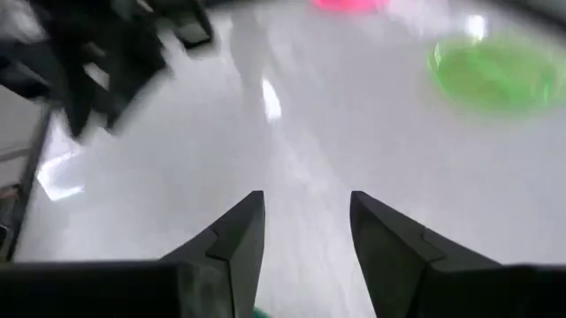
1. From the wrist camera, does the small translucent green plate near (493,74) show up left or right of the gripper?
right
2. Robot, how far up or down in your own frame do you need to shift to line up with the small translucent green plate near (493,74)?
up: 0.028 meters
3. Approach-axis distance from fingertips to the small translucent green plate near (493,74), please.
about 0.286 meters
